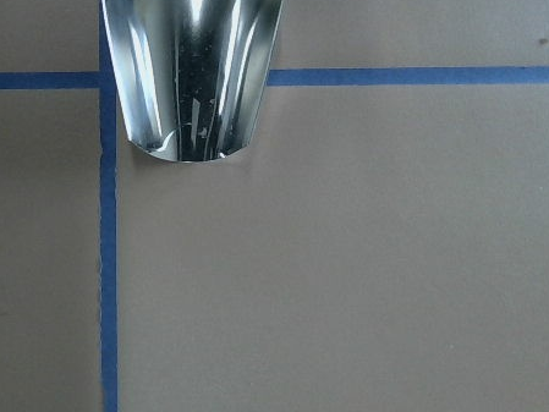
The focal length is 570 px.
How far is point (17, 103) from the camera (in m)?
0.336
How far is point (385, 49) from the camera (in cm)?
33.5
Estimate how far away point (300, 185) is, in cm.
33.5
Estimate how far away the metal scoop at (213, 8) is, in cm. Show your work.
Actual size ≈ 9.5 cm
Endpoints: (102, 8), (280, 8)
Size in pixels = 280 - 102 = 178 px
Distance = focal length * actual size / size in pixels = 570 * 9.5 / 178 = 30.4 cm
